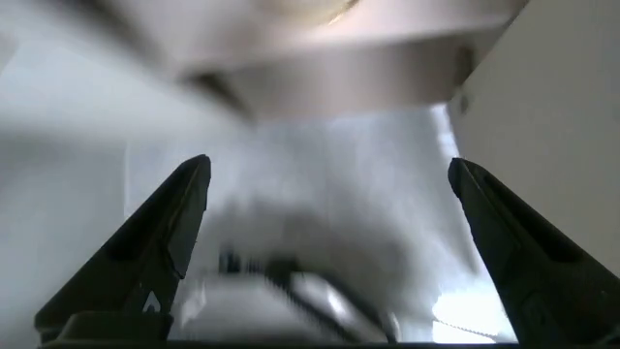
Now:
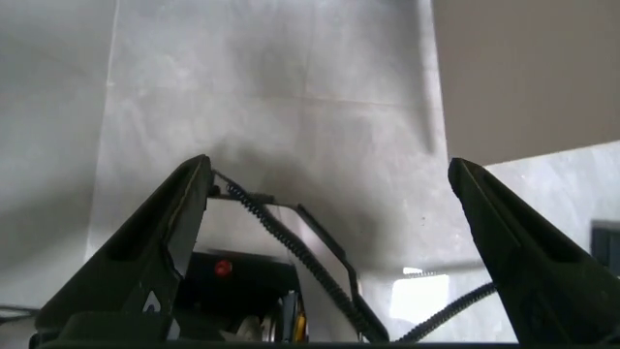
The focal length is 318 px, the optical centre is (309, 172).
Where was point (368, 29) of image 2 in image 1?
[385, 148]
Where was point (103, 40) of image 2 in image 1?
[117, 201]
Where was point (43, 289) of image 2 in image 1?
out of view
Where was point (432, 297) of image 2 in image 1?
out of view
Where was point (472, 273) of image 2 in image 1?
out of view
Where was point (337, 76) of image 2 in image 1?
[361, 202]
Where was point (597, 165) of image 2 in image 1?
out of view
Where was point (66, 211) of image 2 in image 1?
out of view
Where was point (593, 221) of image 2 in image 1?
out of view
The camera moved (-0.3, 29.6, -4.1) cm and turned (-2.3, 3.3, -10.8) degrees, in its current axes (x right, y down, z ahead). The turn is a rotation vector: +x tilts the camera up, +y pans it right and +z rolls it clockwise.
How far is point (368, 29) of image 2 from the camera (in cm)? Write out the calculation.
Match in image 1: (385, 148)
Lens distortion: small
Corrected for the turn = (385, 148) rotated by (2.3, -3.3, 10.8) degrees = (370, 148)
Disparity in y = 148 - 29 = 119 px
Pixels from centre = 148 - 172 = -24 px
Depth = (focal length × move down - pixels from centre × move ahead) / disparity = (318 × 29.6 - (-24) × (-4.1)) / 119 = (9412.8 - 98.4) / 119 = 9314.4 / 119 = 78.3 cm
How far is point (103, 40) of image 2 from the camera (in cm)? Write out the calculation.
Match in image 1: (117, 201)
Lens distortion: small
Corrected for the turn = (117, 201) rotated by (2.3, -3.3, 10.8) degrees = (90, 150)
Disparity in y = 150 - 40 = 110 px
Pixels from centre = 150 - 172 = -22 px
Depth = (focal length × move down - pixels from centre × move ahead) / disparity = (318 × 29.6 - (-22) × (-4.1)) / 110 = (9412.8 - 90.2) / 110 = 9322.6 / 110 = 84.8 cm
